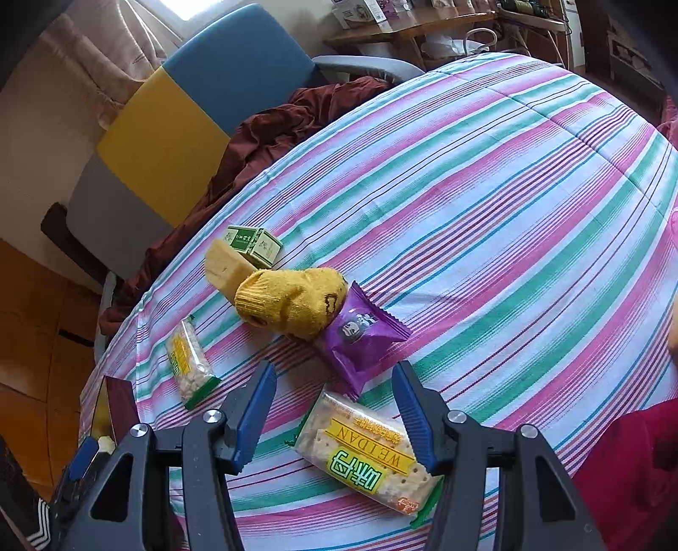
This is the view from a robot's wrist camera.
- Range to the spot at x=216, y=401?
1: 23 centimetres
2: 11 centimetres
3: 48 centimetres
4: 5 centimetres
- 1
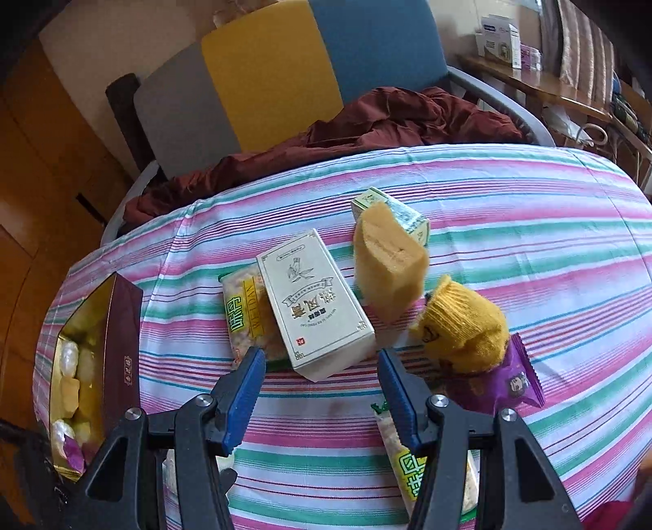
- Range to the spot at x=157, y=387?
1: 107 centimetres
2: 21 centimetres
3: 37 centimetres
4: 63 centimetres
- 2
